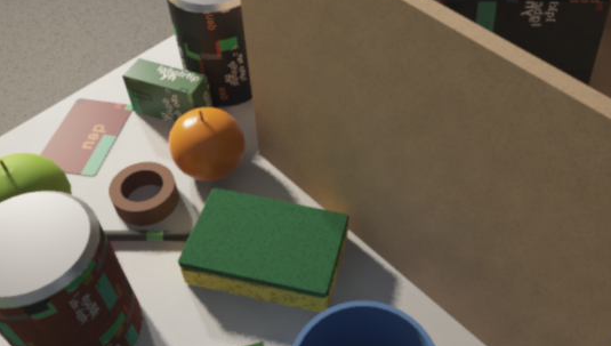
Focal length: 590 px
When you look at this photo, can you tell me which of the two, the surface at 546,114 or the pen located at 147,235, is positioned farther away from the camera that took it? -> The pen located at 147,235.
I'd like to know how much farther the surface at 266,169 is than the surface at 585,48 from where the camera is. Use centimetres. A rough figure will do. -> About 9cm.
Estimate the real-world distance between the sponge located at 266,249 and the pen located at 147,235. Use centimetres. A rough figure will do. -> About 10cm.
